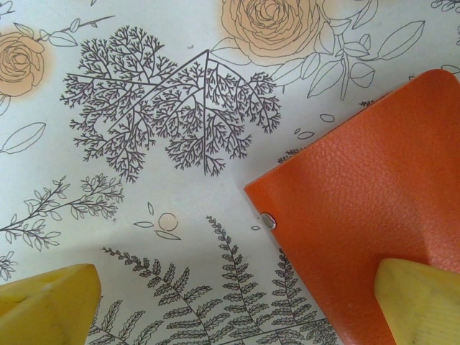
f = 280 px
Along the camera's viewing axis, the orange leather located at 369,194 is 3.5 inches out.
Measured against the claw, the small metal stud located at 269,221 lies right.
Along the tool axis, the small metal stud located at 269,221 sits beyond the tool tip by 0.4 inches.
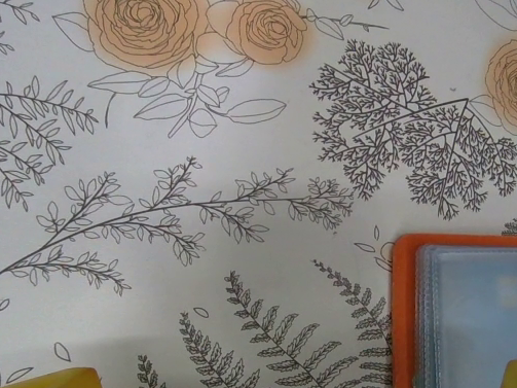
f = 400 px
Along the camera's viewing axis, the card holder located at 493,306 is 5.4 inches out.
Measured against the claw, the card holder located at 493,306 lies right.
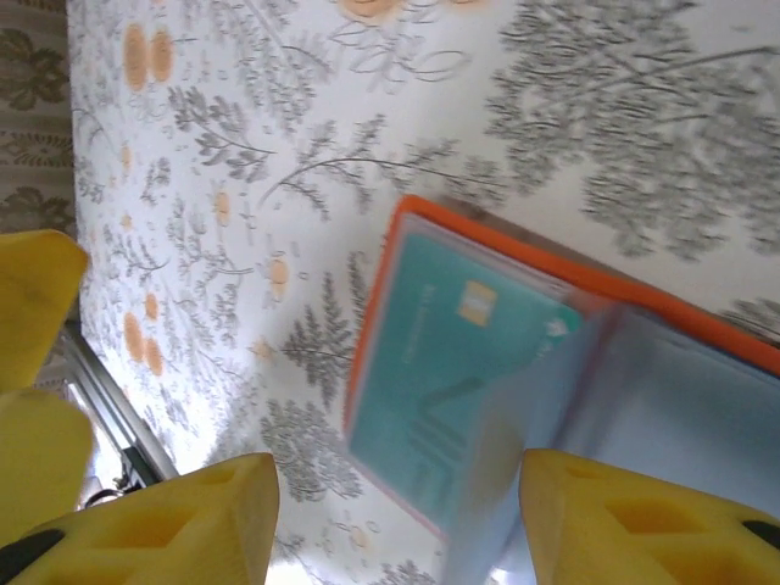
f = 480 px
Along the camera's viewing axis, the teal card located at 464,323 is 5.2 inches out.
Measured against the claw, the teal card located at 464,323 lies right.
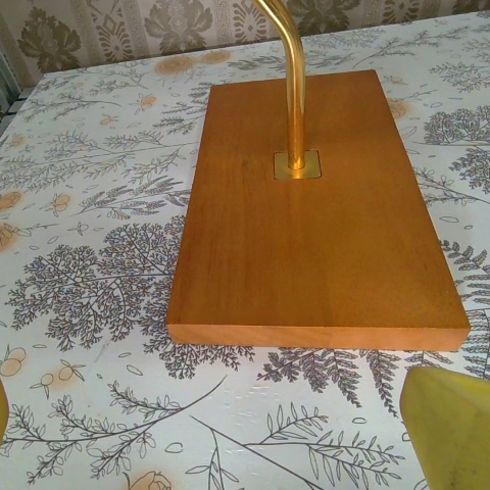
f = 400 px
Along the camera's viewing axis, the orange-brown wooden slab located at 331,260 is 7.1 inches out.
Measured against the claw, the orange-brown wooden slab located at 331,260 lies right.
